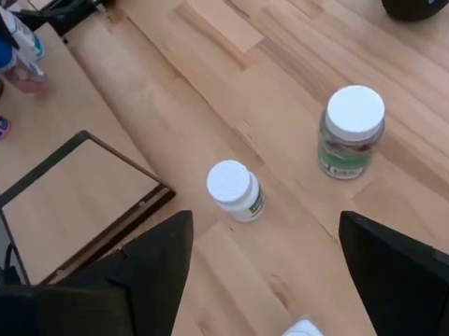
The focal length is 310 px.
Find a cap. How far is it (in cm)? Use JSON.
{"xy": [356, 104], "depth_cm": 27.5}
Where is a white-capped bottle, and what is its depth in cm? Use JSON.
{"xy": [236, 191], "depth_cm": 29.5}
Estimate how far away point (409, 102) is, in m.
0.387
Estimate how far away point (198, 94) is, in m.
0.462
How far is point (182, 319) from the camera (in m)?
0.353
